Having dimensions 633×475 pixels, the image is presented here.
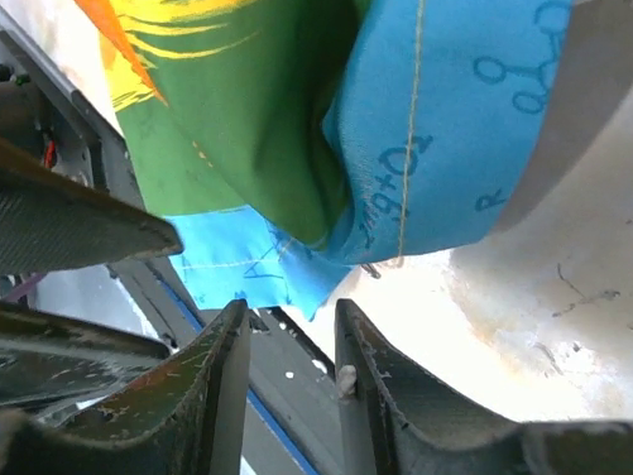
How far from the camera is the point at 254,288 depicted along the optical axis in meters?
0.221

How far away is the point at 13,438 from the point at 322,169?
0.088 m

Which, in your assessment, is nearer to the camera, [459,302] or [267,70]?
[267,70]

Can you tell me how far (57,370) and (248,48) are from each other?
0.269ft

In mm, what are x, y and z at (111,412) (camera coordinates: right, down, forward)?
(-28, 24, 73)

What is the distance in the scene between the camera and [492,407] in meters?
0.149

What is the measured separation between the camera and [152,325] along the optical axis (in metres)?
0.358

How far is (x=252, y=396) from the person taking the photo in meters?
0.268

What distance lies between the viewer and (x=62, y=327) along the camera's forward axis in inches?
4.56

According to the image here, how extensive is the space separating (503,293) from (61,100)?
329mm

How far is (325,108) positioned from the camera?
0.363 ft

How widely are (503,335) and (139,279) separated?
258 mm

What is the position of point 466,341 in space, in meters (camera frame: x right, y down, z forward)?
(0.041, 0.028, 0.148)

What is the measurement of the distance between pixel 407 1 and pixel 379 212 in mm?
43

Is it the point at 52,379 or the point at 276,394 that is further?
the point at 276,394

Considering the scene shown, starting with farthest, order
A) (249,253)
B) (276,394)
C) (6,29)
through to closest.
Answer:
(6,29) → (276,394) → (249,253)

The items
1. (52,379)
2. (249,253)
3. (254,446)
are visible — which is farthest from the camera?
(254,446)

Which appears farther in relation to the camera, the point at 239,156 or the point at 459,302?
the point at 459,302

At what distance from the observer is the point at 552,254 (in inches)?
4.71

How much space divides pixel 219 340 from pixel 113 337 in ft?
0.097

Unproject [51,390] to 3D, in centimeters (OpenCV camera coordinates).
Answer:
(-6.3, 3.6, 12.7)

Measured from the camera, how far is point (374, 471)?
0.078 metres

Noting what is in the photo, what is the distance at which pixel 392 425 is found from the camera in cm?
7.1
